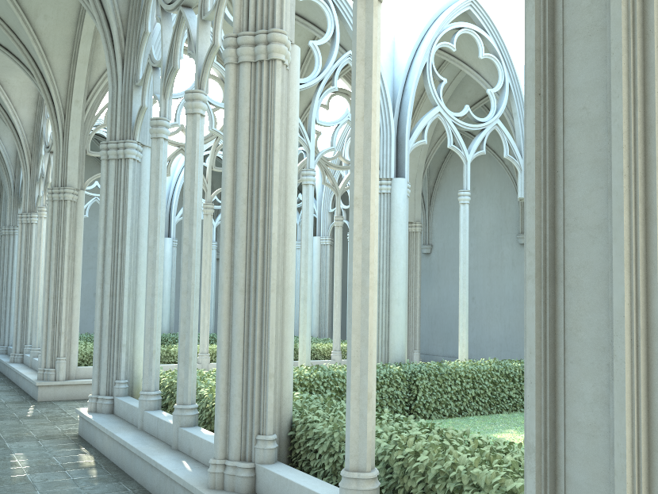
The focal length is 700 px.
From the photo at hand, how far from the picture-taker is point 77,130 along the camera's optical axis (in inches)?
548

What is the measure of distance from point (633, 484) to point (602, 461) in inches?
7.3

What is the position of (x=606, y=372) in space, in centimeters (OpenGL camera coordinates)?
(101, -46, -252)

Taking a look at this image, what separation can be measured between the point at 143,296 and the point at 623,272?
8403 millimetres

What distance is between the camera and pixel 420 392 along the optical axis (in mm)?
10985

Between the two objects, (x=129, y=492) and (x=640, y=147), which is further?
(x=129, y=492)

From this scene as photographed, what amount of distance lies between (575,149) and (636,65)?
39 centimetres

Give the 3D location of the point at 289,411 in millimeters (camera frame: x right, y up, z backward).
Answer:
(-327, -1378, -5858)

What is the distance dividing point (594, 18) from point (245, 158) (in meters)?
3.54

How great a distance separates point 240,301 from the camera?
5677mm

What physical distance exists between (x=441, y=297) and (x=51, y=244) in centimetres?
1343

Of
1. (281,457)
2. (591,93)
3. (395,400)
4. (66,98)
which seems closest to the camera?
(591,93)

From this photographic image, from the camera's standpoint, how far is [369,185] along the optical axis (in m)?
4.44

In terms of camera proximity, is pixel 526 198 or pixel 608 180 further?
pixel 526 198

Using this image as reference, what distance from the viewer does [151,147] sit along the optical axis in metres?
8.56

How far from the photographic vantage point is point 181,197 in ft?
92.9

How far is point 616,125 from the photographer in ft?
8.07

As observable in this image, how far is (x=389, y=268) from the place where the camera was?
39.4 feet

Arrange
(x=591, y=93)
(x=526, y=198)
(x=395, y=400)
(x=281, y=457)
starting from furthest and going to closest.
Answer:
(x=395, y=400) > (x=281, y=457) > (x=526, y=198) > (x=591, y=93)

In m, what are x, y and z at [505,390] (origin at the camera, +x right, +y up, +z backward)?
(3.02, -2.46, -11.90)

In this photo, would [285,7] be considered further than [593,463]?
Yes

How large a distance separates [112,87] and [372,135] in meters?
6.64

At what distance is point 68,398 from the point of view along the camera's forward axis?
44.1 ft
